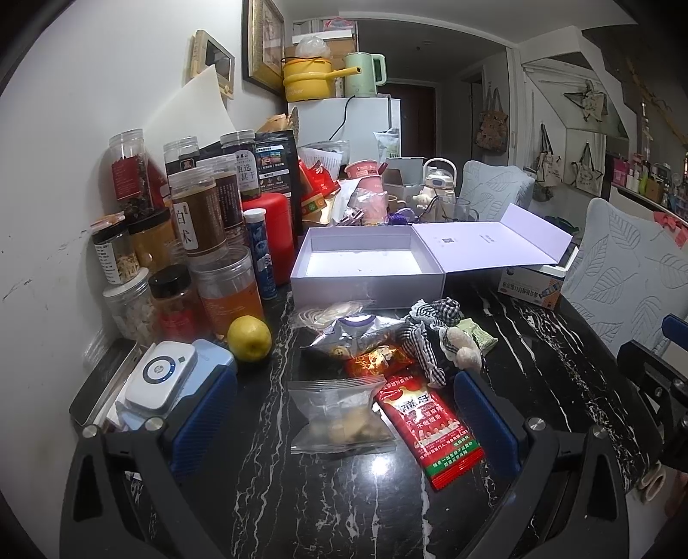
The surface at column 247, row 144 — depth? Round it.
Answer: 35 cm
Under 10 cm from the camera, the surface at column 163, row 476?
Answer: yes
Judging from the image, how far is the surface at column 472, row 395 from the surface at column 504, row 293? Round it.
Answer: 40 cm
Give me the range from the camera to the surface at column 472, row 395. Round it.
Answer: 9 cm
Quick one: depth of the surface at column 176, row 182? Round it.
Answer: 24 cm
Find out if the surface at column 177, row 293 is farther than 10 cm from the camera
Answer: yes
